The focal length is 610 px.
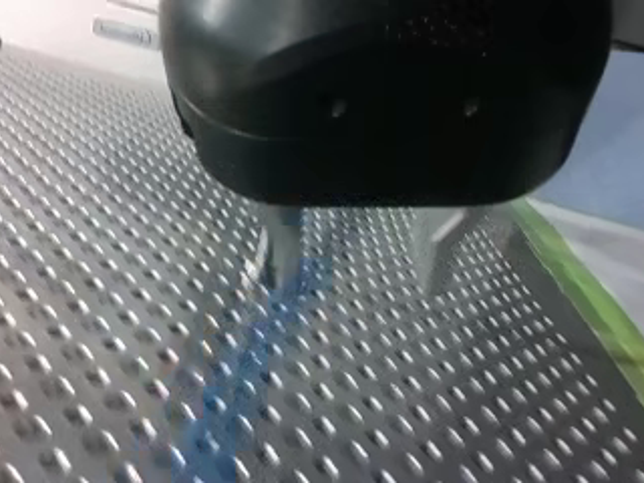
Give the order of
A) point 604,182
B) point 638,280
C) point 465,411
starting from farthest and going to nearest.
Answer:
point 604,182 > point 638,280 > point 465,411

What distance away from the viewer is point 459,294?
1.185ft

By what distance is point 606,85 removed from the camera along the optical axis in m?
1.045

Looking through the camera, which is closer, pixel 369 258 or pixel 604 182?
pixel 369 258

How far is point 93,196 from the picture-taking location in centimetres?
34.6

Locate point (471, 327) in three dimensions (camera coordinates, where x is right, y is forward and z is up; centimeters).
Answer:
(8.0, 32.5, -4.6)

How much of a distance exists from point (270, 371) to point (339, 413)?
0.106 ft

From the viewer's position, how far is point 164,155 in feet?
1.468

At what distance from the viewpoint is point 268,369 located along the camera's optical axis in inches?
9.42

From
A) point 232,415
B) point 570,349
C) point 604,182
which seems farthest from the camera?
point 604,182

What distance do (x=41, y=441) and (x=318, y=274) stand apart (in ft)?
0.593

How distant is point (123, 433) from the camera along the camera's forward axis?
187mm

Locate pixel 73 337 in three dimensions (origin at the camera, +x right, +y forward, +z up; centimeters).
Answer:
(-9.2, 22.4, -3.5)

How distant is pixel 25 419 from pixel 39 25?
1.062m

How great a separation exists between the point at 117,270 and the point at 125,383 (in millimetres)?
81

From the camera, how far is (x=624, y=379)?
1.048 ft

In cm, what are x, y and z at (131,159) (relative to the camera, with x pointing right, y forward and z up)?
(-13.1, 42.2, 5.6)

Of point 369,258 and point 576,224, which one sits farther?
point 576,224

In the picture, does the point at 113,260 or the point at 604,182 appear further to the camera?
the point at 604,182

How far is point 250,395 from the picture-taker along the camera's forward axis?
221mm

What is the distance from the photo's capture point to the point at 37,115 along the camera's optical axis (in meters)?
0.451

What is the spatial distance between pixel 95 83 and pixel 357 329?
43.2 cm

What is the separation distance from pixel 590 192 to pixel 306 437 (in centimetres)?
77.5
